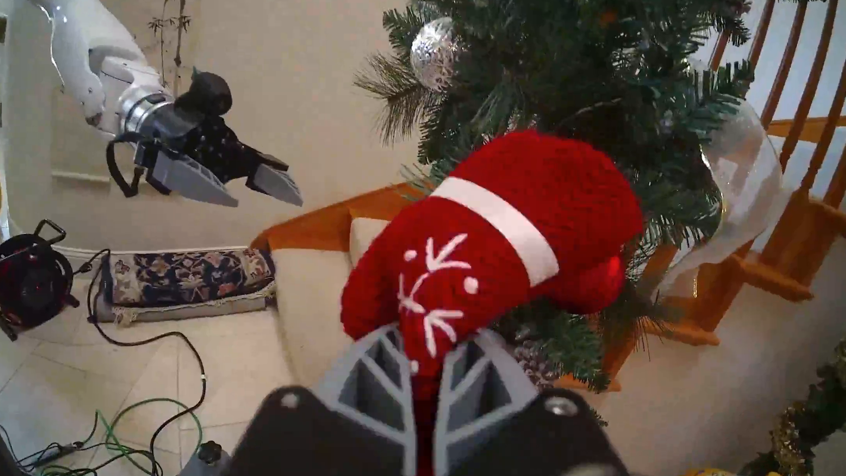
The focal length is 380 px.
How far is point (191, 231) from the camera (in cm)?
156.6
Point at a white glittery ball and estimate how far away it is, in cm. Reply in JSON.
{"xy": [435, 44], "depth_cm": 35.9}
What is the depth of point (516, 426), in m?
0.067
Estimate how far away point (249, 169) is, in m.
0.407
